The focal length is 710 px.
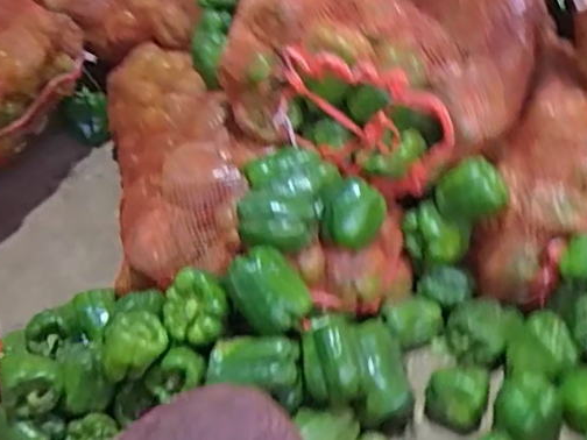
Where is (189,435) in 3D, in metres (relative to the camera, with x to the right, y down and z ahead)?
(-0.062, 0.128, 0.421)

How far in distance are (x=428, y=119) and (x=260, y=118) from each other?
0.753 feet

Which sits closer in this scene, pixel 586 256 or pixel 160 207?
pixel 586 256

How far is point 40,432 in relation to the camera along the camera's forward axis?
829mm

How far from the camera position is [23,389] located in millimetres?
808

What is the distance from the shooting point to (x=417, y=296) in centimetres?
102.8

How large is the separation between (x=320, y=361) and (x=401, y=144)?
0.31 metres

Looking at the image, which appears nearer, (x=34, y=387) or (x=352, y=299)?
(x=34, y=387)

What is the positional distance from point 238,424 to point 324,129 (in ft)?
2.04

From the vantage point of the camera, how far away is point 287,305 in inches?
33.46

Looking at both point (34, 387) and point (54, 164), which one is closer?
point (34, 387)

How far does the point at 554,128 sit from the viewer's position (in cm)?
100.3

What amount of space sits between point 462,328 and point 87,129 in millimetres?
973

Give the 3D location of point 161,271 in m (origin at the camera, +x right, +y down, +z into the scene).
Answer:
(-0.182, 0.071, 0.978)

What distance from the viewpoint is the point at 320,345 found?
2.756 feet

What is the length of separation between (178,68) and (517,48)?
649mm

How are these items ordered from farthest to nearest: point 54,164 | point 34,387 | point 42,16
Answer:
point 54,164 → point 42,16 → point 34,387

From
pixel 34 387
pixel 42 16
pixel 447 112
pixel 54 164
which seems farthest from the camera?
pixel 54 164

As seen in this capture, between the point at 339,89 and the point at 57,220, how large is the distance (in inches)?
29.08

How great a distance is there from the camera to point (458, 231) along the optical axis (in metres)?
0.97

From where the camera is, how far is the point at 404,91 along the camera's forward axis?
0.91 meters

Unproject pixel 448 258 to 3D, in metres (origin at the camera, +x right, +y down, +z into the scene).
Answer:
(0.220, 0.055, 1.000)

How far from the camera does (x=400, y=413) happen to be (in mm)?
887
